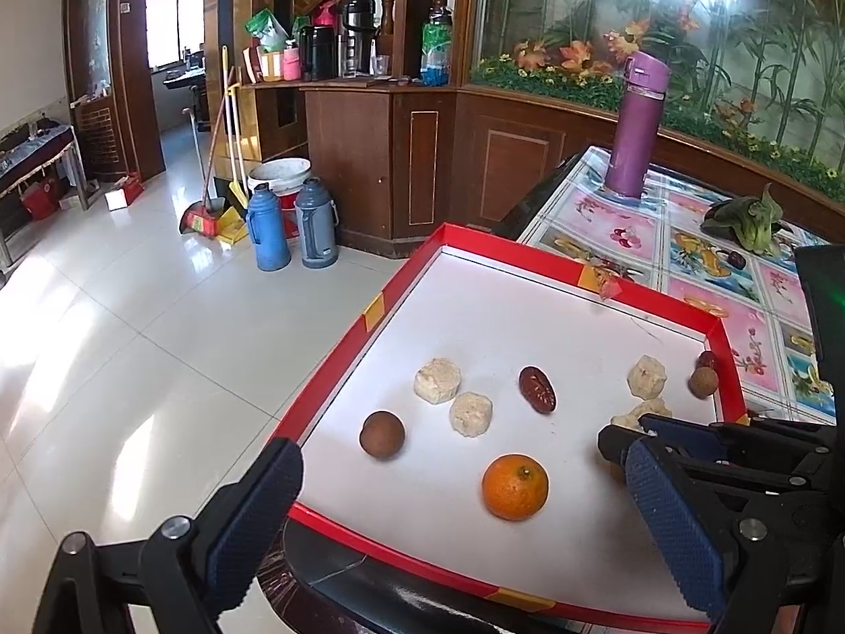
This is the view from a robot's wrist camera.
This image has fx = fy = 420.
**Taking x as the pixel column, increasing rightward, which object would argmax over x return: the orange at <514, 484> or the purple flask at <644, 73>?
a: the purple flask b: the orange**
a: the purple flask

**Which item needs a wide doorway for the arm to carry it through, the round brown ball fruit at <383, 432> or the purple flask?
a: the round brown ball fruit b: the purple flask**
b: the purple flask

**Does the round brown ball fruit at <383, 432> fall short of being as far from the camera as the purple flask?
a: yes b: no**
a: yes

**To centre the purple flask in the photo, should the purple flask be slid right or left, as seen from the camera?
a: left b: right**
a: left

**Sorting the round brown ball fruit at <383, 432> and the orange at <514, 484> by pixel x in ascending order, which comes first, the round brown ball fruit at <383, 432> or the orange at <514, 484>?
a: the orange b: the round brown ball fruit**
b: the round brown ball fruit

